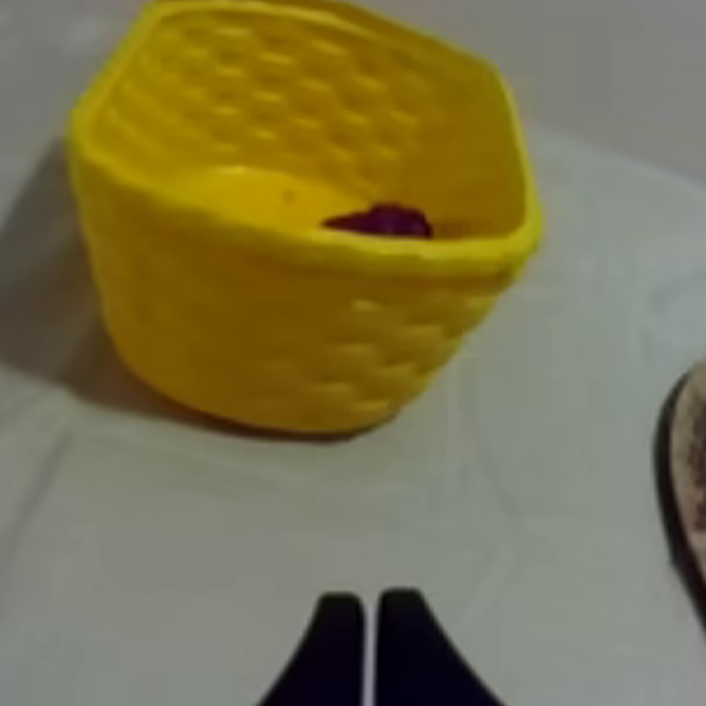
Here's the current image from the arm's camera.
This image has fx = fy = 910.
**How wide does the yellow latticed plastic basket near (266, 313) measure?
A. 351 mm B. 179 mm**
B.

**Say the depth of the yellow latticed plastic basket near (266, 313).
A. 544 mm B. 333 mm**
B.

